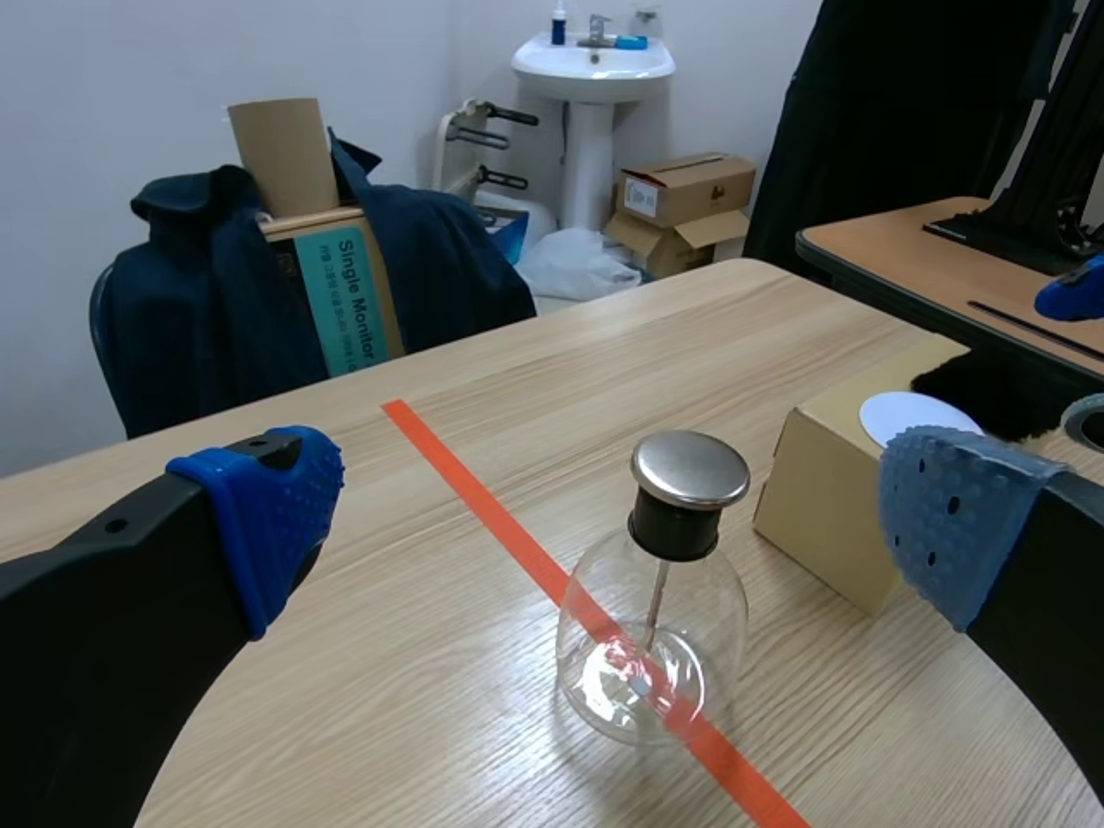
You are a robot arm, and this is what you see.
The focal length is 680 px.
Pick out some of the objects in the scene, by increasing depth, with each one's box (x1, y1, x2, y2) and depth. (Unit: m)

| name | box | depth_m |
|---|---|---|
| clear glass pump bottle | [557, 431, 750, 745] | 0.303 |
| orange tape strip | [383, 400, 809, 828] | 0.336 |
| brown wooden desk | [0, 262, 1104, 828] | 0.361 |
| brown cardboard box | [754, 336, 966, 616] | 0.414 |
| dark blue jacket | [100, 135, 535, 436] | 0.577 |
| cardboard tube | [228, 98, 340, 217] | 0.588 |
| brown cardboard box | [262, 209, 404, 376] | 0.620 |
| brown wooden desk | [797, 198, 1104, 393] | 0.858 |
| black computer monitor | [925, 0, 1104, 276] | 0.903 |
| white pedestal sink | [512, 34, 676, 229] | 2.226 |
| brown cardboard box | [618, 152, 756, 228] | 2.281 |
| brown cardboard box | [605, 210, 749, 278] | 2.301 |
| white plastic bag | [518, 229, 642, 302] | 2.363 |
| silver faucet | [578, 14, 616, 48] | 2.410 |

